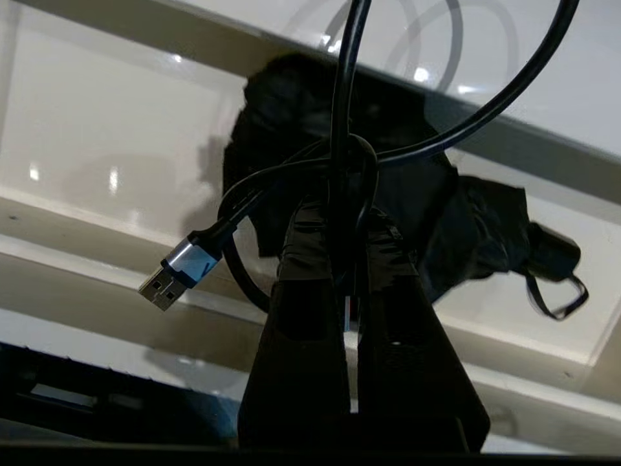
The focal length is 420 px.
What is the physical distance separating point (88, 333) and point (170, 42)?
0.628 ft

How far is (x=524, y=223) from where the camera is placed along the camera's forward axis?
0.290 metres

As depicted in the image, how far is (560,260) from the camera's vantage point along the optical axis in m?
0.309

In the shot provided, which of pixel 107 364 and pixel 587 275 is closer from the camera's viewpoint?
pixel 107 364

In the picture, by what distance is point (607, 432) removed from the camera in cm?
28.6

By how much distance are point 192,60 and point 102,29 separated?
6.1cm

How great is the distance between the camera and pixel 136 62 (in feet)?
0.904

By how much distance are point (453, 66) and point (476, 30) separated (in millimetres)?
17

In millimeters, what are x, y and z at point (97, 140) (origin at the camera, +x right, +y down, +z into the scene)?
(-153, -66, 291)

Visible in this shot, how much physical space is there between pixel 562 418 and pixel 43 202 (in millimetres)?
403

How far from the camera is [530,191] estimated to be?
32.8 cm

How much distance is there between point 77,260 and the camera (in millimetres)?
255

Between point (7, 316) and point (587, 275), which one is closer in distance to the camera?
point (7, 316)

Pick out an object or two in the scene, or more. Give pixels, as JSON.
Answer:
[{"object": "umbrella", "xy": [473, 213]}, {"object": "black USB cable", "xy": [337, 97]}]

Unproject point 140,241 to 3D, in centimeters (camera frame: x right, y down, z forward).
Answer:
(-12.7, 0.7, 30.5)

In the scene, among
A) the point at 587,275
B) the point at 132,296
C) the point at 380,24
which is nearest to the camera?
the point at 380,24

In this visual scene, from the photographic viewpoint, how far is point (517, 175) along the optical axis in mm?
324

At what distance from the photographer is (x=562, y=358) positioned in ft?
1.210
